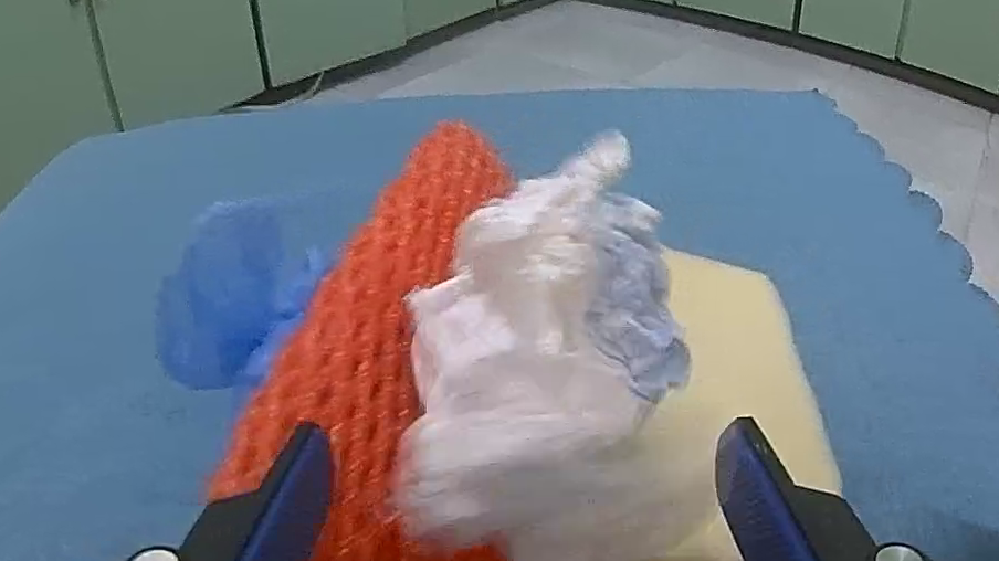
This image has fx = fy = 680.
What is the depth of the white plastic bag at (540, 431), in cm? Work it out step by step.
True size ≈ 4.5 cm
Edges: (400, 456), (649, 412)
Size in the image = sqrt((649 - 400)^2 + (456 - 412)^2) = 253 px
Depth = focal length * true size / size in the image = 680 * 4.5 / 253 = 12.1 cm
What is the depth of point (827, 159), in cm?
36.3
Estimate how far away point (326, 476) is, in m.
0.11
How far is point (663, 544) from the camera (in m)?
0.13
